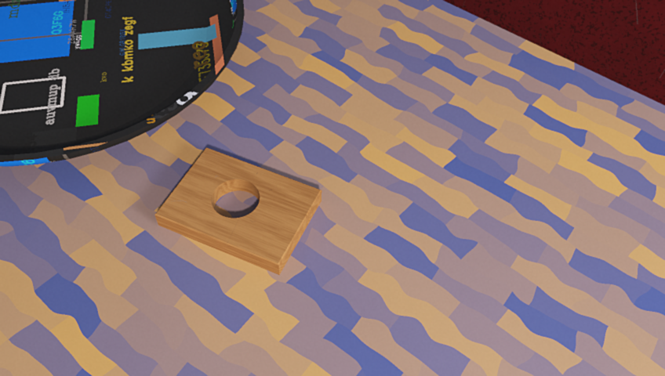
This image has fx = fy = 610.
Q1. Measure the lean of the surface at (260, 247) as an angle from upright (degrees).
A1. roughly 90 deg

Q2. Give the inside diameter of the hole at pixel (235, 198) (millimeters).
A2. roughly 22 mm

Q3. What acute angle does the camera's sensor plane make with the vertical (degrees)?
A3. roughly 53 deg

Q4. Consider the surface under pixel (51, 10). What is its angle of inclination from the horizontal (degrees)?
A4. roughly 0 deg

